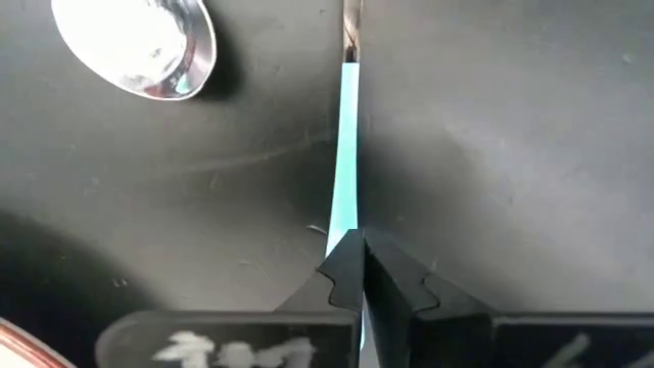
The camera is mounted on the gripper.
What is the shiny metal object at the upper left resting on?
It is resting on a dark grey surface.

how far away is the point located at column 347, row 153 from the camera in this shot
0.114 m.

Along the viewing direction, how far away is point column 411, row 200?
0.121 m.

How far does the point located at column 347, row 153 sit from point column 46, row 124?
0.103 m.

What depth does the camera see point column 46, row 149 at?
0.113 m.

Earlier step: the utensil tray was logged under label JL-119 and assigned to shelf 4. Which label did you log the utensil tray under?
I logged the utensil tray under label JL-119.

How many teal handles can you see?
I can see one teal handle.

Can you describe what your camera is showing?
My black gripper is over a dark grey surface at a utensil with a light teal handle, with part of a shiny metal object at the upper left and a rounded edge of something at the lower left.

